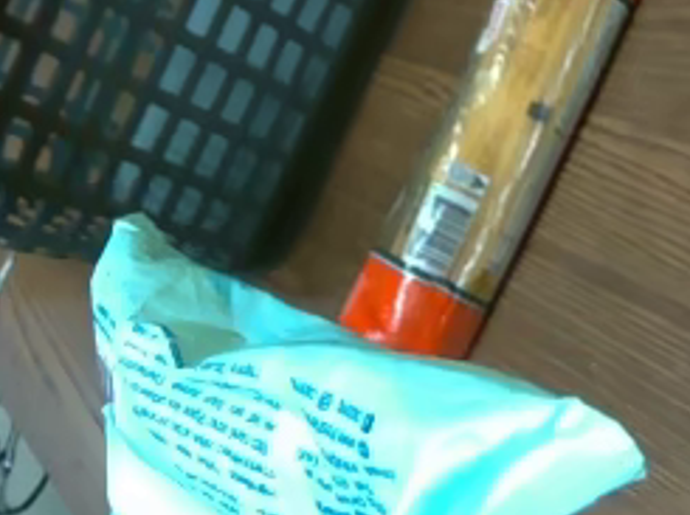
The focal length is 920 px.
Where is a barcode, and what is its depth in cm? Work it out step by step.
Pixel: (440, 226)
Edges: (425, 270), (456, 189)
Size in the image = sqrt((456 - 425)^2 + (270 - 189)^2) = 87 px
Physical size ≈ 4.5 cm
Depth = focal length * physical size / size in the image = 920 * 4.5 / 87 = 47.6 cm
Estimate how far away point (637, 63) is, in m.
0.49
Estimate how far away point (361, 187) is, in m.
0.61
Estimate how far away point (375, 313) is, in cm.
47.5
